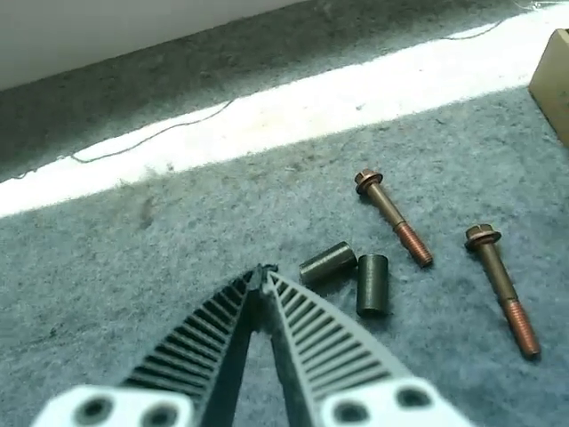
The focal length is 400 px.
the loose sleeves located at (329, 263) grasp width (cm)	1.7
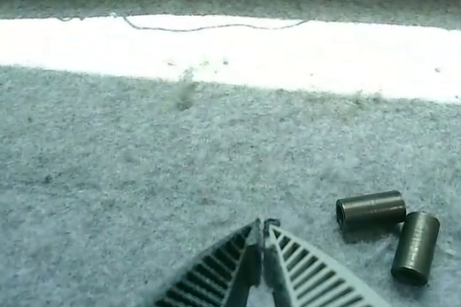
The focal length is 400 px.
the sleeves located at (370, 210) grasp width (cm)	1.6
